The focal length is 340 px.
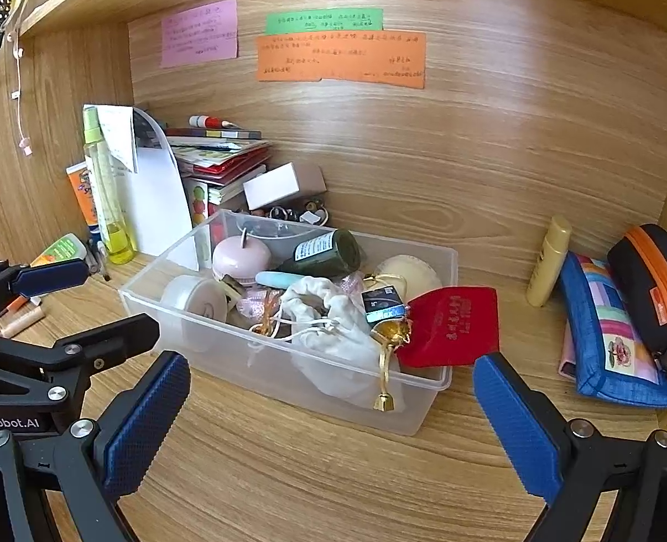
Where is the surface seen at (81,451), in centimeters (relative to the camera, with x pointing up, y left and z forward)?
(-4.1, 5.6, 5.3)

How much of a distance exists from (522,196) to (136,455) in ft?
1.31

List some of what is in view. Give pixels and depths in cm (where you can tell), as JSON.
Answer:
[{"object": "red pouch", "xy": [449, 327], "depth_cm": 21.3}, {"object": "gold tassel", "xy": [384, 374], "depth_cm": 18.9}, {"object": "small yellow tube", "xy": [548, 261], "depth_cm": 31.0}, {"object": "orange zip", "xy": [659, 291]}, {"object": "blue striped pencil case", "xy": [609, 330], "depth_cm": 21.9}]

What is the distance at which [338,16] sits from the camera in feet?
0.99

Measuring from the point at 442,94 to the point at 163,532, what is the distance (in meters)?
0.45

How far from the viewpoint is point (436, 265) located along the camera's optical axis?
306 millimetres

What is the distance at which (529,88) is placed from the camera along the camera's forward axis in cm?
27.4

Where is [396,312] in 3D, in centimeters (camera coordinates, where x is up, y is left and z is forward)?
(-2.8, -4.2, 22.4)

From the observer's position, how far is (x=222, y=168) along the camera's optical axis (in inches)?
13.37

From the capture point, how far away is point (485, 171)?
342 millimetres

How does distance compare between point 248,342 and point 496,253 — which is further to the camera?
point 496,253

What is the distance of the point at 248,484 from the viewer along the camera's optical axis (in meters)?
0.20

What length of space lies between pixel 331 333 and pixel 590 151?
33.2 centimetres

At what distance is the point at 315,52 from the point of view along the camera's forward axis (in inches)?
13.29

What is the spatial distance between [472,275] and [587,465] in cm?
37.3

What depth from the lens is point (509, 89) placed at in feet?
0.93

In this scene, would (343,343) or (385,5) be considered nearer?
(343,343)

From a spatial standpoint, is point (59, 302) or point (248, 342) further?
point (59, 302)
